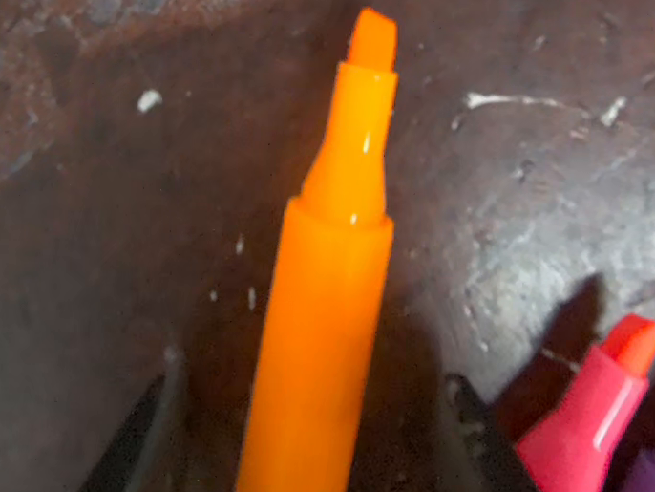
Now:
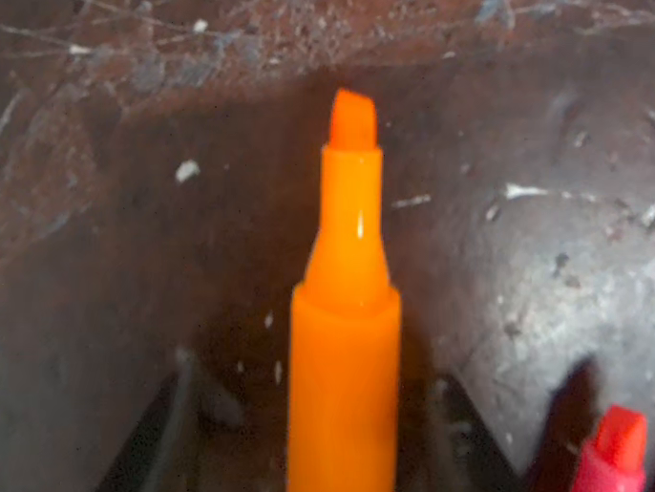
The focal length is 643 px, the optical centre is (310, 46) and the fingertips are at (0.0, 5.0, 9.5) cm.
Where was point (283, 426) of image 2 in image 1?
[262, 352]
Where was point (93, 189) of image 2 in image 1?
[54, 125]
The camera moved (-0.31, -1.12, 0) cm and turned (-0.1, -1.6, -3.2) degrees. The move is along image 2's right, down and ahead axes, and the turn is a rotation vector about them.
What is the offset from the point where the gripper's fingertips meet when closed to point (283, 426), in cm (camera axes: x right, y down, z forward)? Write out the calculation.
In image 1: (262, 352)
Lens distortion: small
With the camera's turn undone = (262, 352) rotated by (0.1, 1.6, 3.2) degrees = (263, 347)
Shift in y = 347 - 426 = -79 px
Pixels from centre = 347 - 46 = 301 px
Depth = (focal length * move down - pixels from centre * move ahead) / shift = (643 * (-1.12) - 301 * 0) / (-79) = (-720.16 - 0) / (-79) = -720.16 / (-79) = 9.1 cm
Right of the camera ≈ -0.4 cm
Down from the camera ≈ 5.0 cm
From the fingertips = (right, down, depth) - fingertips = (-0.4, 5.0, 9.1) - (0.0, 5.0, 9.5) = (-0.4, 0.0, -0.4) cm
Would closing now pinch that exact spot? yes
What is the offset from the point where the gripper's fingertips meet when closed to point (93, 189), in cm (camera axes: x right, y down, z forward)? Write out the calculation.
In image 1: (54, 125)
Lens distortion: small
With the camera's turn undone = (54, 125) rotated by (0.1, 1.6, 3.2) degrees = (71, 109)
Shift in y = 109 - 189 = -80 px
Pixels from centre = 109 - 46 = 63 px
Depth = (focal length * move down - pixels from centre * move ahead) / shift = (643 * (-1.12) - 63 * 0) / (-80) = (-720.16 - 0) / (-80) = -720.16 / (-80) = 9.0 cm
Right of the camera = (x - centre x) * depth / focal length = (93 - 310) * 9.0 / 643 = -3.0 cm
Down from the camera = (y - centre y) * depth / focal length = (189 - 46) * 9.0 / 643 = 2.0 cm
From the fingertips = (right, down, depth) - fingertips = (-3.0, 2.0, 9.0) - (0.0, 5.0, 9.5) = (-3.0, -3.0, -0.5) cm
Would closing now pinch that exact spot? no
